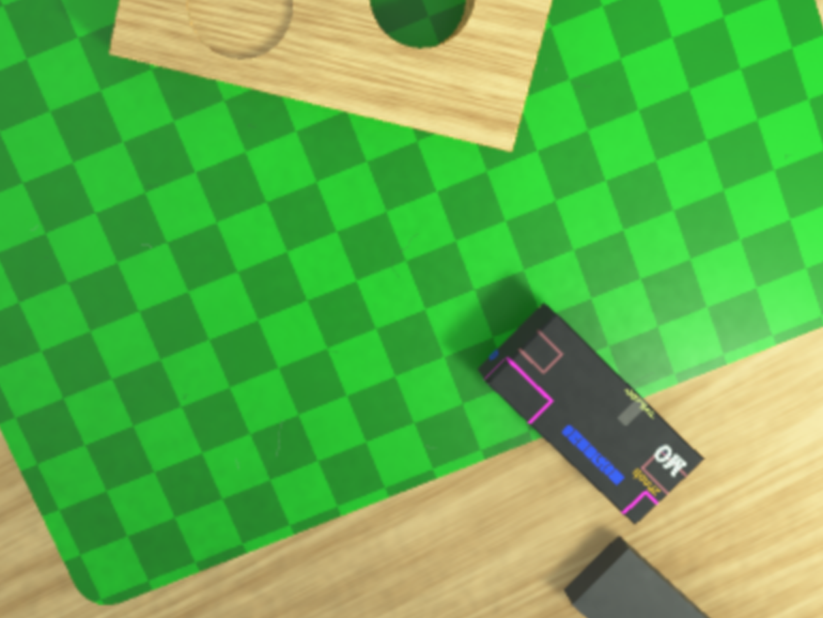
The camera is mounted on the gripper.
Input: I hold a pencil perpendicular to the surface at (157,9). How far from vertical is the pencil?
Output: approximately 0°
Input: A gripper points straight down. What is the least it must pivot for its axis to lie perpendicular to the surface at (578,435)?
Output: approximately 0°
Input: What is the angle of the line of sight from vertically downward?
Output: approximately 12°
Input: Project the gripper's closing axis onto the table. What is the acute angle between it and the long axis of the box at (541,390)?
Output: approximately 45°
